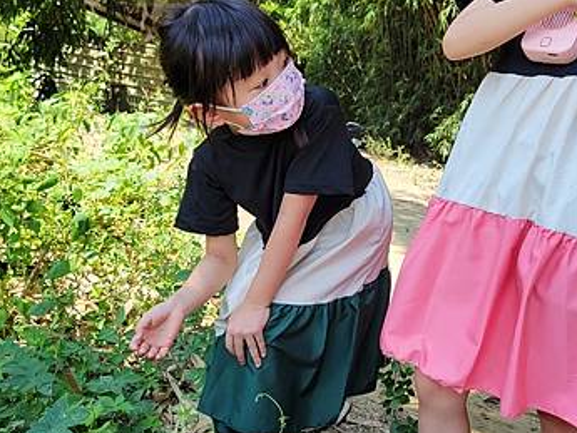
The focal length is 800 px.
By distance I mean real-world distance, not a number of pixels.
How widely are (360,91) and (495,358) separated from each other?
24.7 feet

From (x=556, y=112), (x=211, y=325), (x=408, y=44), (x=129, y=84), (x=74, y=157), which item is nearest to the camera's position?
(x=556, y=112)

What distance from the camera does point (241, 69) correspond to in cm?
130

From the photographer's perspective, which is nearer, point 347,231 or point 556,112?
point 556,112

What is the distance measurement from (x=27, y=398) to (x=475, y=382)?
0.74m

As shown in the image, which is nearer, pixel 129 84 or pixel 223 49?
pixel 223 49

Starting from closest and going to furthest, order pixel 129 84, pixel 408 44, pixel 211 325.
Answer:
1. pixel 211 325
2. pixel 408 44
3. pixel 129 84

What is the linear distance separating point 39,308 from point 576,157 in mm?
1148

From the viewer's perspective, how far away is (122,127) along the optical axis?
3008 mm

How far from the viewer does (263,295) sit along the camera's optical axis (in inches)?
54.8

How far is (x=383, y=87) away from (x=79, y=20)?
3399mm

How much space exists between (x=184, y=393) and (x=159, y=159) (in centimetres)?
133

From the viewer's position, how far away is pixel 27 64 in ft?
17.6

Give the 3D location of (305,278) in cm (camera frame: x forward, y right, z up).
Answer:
(144, 3, -11)

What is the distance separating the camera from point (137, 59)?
9643 millimetres

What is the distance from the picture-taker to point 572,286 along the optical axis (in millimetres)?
1126

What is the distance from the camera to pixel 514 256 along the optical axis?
118 centimetres

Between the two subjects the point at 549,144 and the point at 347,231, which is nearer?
the point at 549,144

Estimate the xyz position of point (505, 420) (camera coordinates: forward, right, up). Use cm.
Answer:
(199, 53, -50)

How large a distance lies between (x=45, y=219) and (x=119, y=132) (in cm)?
77

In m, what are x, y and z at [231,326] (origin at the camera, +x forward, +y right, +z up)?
(1.41, -0.10, -0.19)

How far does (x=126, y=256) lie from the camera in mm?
2430

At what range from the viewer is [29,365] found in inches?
55.2
